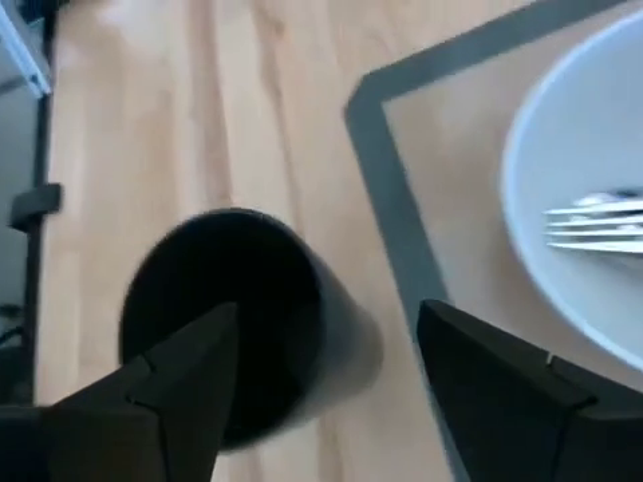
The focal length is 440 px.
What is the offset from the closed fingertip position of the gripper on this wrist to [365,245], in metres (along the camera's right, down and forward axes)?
(0.023, -0.016, 0.147)

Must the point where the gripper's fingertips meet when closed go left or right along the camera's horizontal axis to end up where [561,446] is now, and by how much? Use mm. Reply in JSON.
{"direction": "right", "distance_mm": 31}

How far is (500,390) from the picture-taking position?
74mm

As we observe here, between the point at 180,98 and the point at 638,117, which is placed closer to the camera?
the point at 638,117

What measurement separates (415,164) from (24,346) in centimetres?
31.7

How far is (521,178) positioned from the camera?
18.3 centimetres

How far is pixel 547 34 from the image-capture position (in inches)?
10.10

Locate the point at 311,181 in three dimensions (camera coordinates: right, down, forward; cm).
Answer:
(-0.7, -3.8, 27.8)

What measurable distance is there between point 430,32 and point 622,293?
7.27 inches

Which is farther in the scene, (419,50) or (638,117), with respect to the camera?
(419,50)

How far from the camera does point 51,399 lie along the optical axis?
0.969 feet

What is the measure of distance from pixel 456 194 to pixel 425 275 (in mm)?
48

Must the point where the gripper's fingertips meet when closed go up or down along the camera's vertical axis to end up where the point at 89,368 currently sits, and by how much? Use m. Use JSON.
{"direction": "down", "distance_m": 0.071}

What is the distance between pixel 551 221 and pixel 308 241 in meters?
0.129

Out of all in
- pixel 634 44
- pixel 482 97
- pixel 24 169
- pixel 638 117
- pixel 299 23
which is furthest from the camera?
pixel 24 169

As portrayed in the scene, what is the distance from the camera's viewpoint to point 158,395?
59 millimetres

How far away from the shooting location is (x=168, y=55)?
348 mm

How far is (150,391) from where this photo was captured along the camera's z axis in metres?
0.060

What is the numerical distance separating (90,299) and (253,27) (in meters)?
0.238

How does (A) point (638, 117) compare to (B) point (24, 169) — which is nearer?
(A) point (638, 117)

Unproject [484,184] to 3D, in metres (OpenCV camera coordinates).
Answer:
(0.088, -0.031, 0.245)

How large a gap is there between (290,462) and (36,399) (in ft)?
0.661

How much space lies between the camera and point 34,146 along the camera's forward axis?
372mm

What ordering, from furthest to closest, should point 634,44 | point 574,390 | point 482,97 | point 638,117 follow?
1. point 482,97
2. point 638,117
3. point 634,44
4. point 574,390

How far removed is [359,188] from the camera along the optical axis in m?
0.267

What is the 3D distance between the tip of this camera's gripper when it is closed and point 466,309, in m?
0.143

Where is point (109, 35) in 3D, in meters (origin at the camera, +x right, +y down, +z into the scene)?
(-0.193, -0.187, 0.379)
